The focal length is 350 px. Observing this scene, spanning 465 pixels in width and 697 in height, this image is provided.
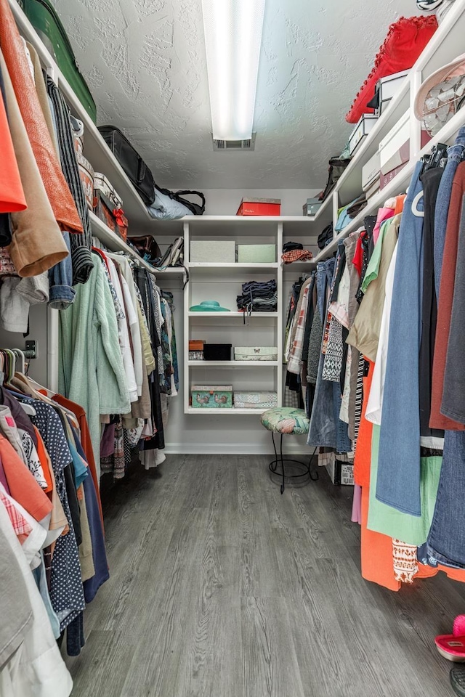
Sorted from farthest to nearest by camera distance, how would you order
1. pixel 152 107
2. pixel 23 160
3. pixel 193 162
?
pixel 193 162, pixel 152 107, pixel 23 160

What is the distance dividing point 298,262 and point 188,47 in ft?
5.46

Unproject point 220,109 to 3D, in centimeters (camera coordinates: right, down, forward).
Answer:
(-7, -139, 203)

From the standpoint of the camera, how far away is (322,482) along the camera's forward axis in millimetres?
2646

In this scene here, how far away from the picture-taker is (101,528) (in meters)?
1.19

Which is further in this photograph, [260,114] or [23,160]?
[260,114]

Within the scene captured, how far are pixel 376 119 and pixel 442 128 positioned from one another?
2.50 ft

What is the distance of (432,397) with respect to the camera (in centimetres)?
81

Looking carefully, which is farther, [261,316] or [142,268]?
[261,316]

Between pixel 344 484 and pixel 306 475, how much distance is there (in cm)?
33

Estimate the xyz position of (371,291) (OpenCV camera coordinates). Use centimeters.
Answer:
(49, -20, 123)

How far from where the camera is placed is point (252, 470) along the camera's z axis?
9.57 feet

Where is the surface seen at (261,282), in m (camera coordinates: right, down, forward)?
(0.26, -0.59, 3.10)

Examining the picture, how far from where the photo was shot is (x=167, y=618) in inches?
51.5

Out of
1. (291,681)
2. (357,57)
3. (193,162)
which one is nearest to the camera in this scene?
(291,681)

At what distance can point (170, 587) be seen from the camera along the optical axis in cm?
149

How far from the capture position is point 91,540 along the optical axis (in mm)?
1151

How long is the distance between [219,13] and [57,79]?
0.68m

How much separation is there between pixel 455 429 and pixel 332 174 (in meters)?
2.05

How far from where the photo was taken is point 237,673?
109cm

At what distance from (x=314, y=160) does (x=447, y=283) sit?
243 cm

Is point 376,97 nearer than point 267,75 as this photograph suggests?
Yes

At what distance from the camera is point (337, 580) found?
1.53 meters
